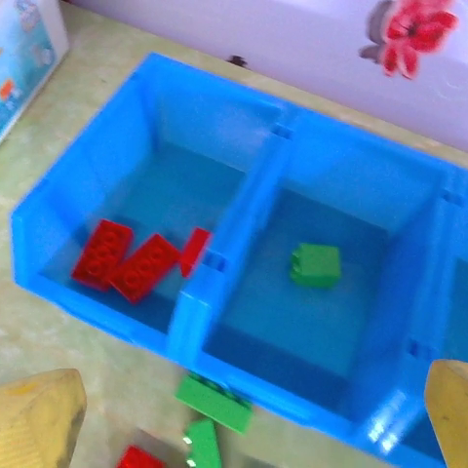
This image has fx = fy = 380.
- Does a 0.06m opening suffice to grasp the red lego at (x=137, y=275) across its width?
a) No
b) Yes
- b
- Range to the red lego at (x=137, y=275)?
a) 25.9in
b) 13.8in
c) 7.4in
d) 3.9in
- b
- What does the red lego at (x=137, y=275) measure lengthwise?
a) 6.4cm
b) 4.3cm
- a
